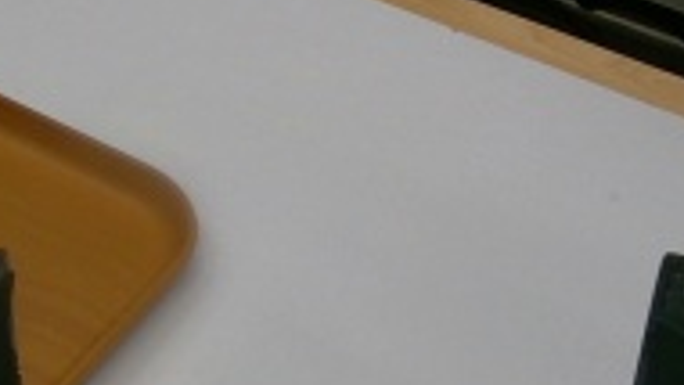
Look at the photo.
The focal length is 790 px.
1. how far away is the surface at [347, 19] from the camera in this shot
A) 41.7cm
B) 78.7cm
A)
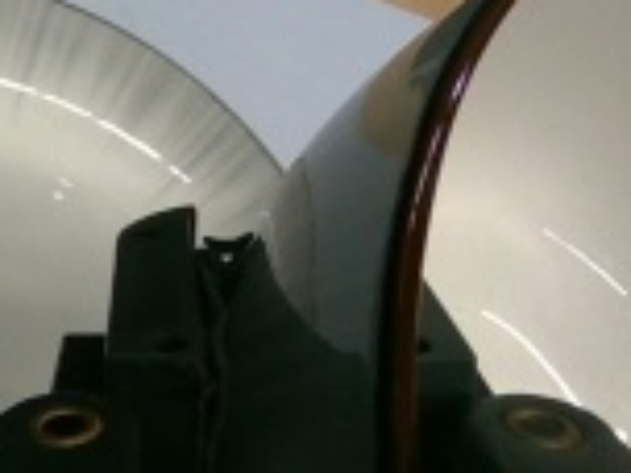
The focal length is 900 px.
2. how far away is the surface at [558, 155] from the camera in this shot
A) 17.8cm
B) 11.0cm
A)
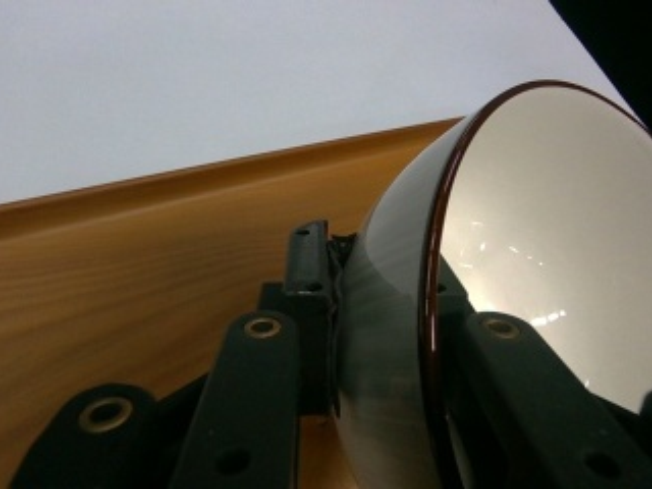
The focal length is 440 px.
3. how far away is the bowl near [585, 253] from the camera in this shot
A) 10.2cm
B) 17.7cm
B)
